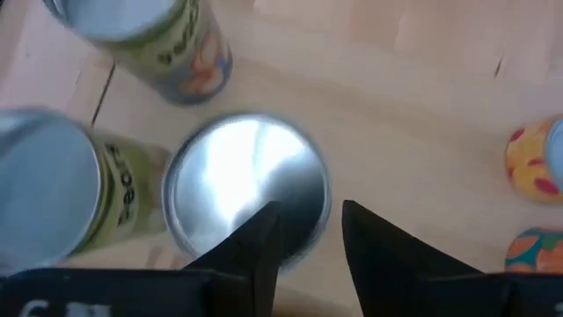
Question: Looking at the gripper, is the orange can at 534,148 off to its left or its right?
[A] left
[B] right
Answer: [B] right

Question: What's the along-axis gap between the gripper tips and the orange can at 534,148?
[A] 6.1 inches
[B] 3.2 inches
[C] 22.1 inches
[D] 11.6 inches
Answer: [B] 3.2 inches

